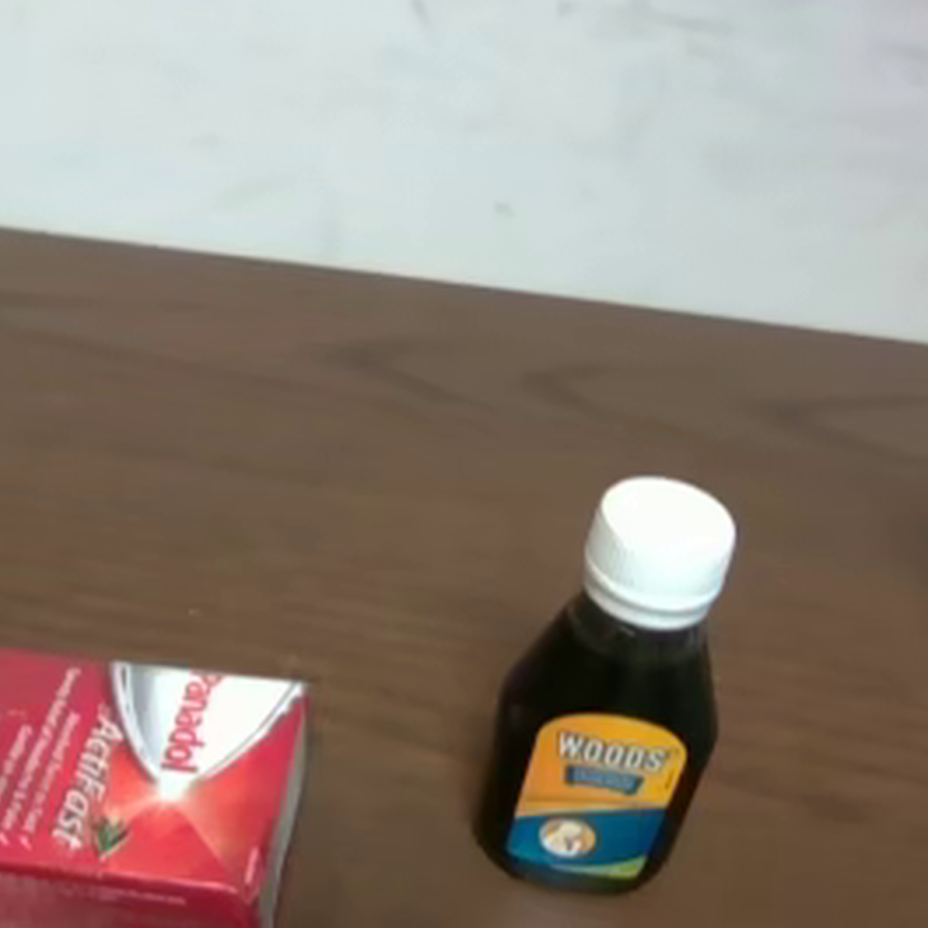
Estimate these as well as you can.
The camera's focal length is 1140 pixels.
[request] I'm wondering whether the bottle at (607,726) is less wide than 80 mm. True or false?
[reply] True.
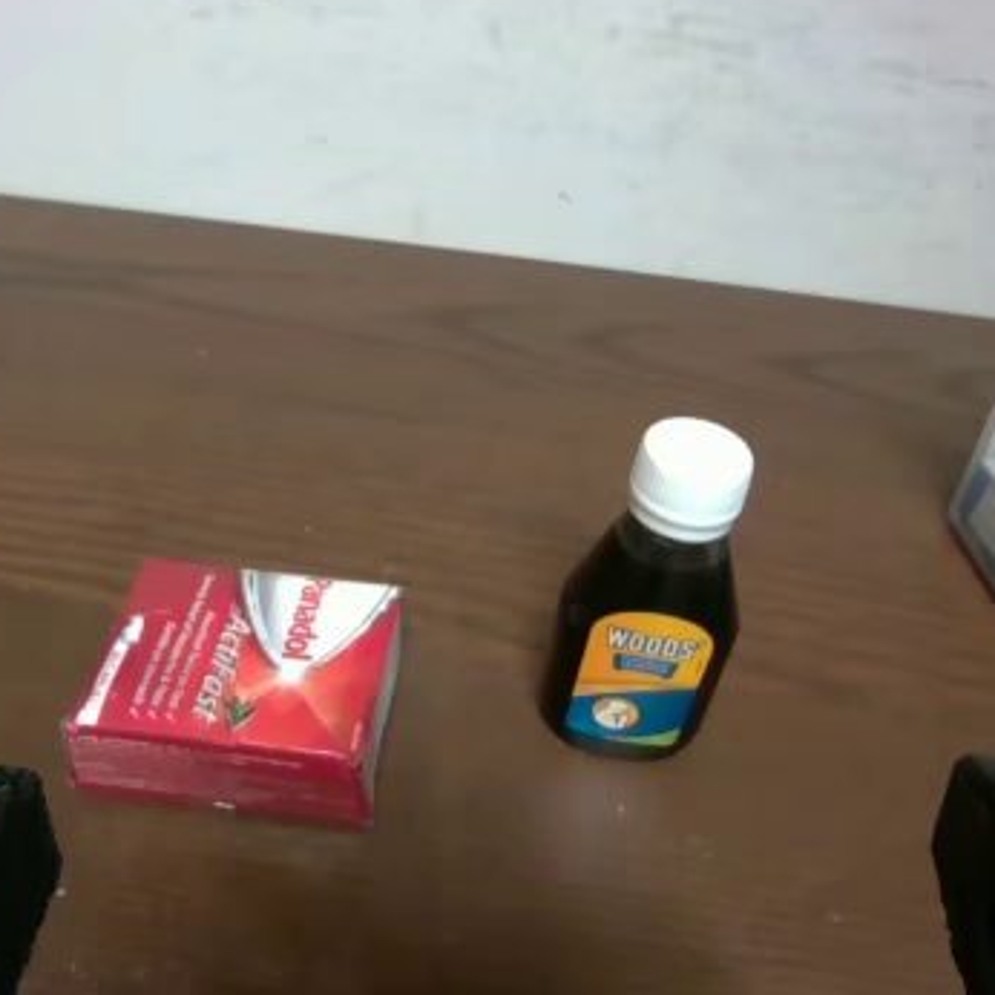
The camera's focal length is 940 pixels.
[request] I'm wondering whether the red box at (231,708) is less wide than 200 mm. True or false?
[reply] True.
